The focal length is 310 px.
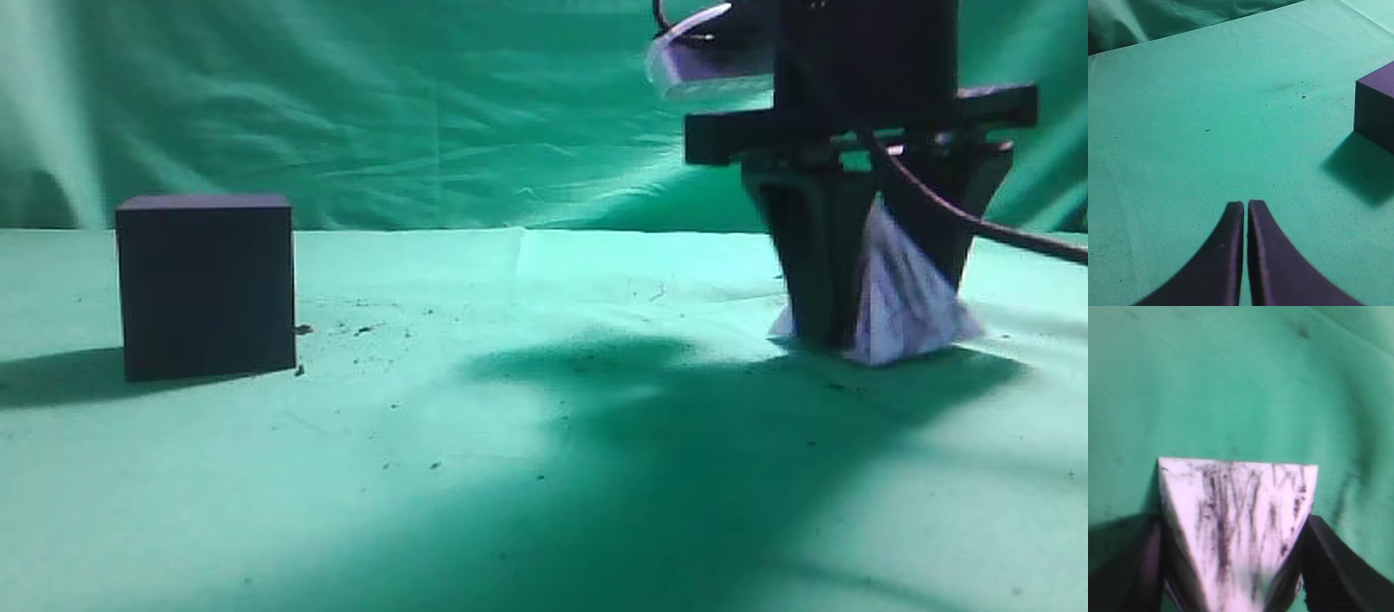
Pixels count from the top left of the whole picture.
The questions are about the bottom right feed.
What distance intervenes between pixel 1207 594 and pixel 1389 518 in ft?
0.318

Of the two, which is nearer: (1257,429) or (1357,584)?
(1357,584)

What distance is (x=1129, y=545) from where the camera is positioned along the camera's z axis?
0.093m

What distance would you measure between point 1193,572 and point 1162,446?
49 mm

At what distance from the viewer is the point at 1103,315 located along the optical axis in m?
0.107

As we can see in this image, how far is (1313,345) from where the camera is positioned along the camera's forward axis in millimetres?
116

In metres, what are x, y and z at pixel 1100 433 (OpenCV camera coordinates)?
(-0.052, -0.009, 0.114)

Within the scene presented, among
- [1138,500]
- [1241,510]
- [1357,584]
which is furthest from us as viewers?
[1138,500]

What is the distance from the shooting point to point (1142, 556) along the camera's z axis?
0.284 ft

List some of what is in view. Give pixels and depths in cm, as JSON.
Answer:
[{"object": "pyramid", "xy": [1238, 503], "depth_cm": 9.7}]

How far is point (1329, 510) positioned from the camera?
14.2cm

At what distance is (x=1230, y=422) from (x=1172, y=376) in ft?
0.092

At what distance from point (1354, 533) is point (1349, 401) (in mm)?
62

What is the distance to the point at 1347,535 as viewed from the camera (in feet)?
0.484

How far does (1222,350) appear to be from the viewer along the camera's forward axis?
0.114 metres

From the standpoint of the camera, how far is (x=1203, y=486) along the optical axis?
0.099m

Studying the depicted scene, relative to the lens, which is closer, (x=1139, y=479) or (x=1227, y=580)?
(x=1227, y=580)

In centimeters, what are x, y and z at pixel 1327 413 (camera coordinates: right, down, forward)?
(3.5, -1.8, 12.6)
